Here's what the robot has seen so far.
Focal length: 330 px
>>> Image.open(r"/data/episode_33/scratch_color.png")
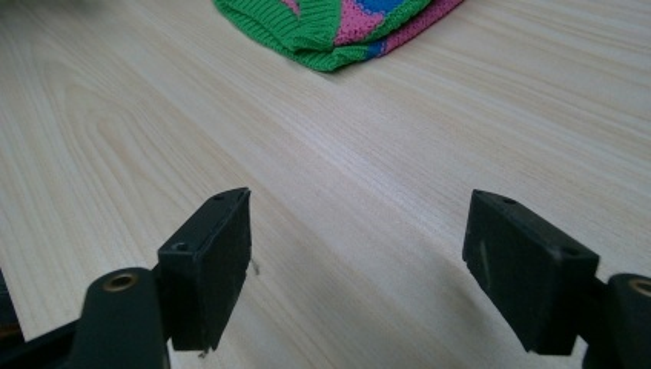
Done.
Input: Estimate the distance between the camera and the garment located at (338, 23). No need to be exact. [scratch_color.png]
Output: approximately 7 inches
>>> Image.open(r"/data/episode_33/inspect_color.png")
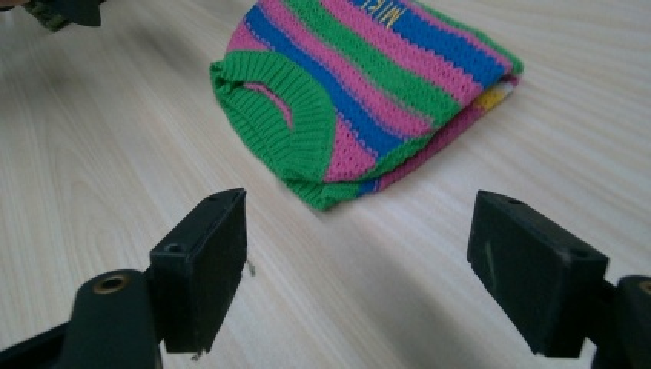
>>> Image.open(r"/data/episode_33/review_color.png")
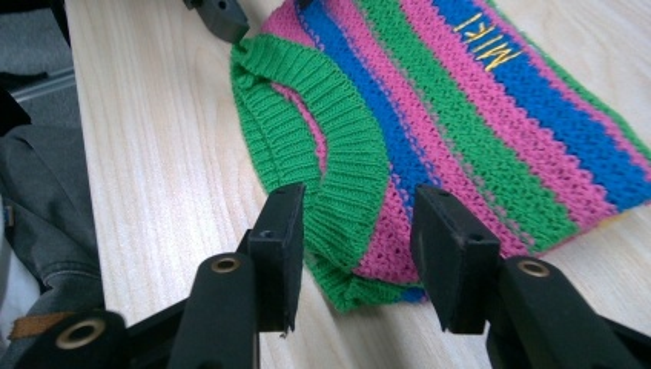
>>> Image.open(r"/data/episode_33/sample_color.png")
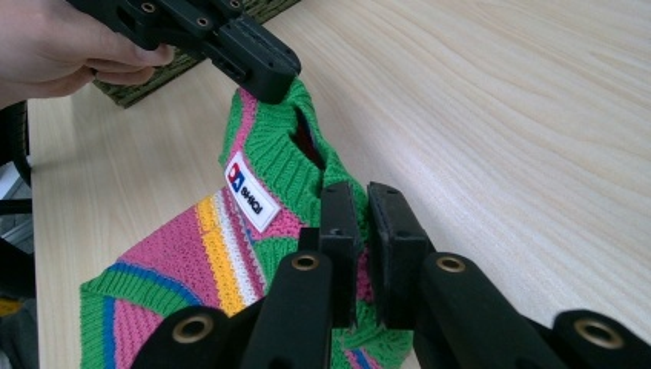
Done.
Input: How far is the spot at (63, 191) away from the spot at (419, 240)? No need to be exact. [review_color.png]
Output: approximately 11 inches
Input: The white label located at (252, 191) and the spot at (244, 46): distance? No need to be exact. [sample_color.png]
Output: approximately 3 inches
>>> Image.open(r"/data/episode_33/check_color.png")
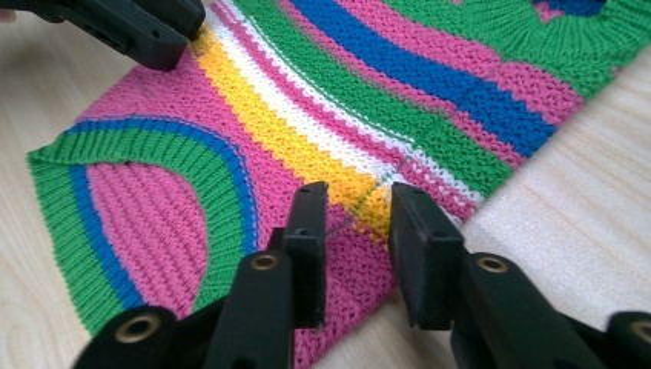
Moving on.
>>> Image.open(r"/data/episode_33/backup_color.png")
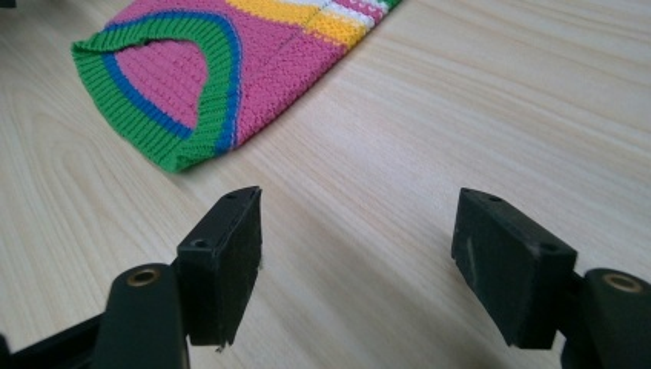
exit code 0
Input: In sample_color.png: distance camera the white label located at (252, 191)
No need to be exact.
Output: approximately 6 inches
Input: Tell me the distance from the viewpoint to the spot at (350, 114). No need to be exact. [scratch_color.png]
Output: approximately 6 inches
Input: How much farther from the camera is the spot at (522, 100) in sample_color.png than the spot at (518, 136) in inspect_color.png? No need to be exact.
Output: 2 inches
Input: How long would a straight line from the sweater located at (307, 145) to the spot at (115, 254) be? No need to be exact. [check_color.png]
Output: approximately 4 inches
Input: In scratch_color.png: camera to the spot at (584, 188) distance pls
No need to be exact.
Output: approximately 5 inches
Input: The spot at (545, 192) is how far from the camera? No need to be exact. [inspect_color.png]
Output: approximately 6 inches
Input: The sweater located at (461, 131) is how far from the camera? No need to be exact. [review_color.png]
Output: approximately 5 inches
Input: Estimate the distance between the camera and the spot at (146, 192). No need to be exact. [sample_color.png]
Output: approximately 11 inches
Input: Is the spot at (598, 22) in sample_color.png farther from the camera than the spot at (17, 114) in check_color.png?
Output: yes
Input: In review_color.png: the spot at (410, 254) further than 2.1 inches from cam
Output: yes
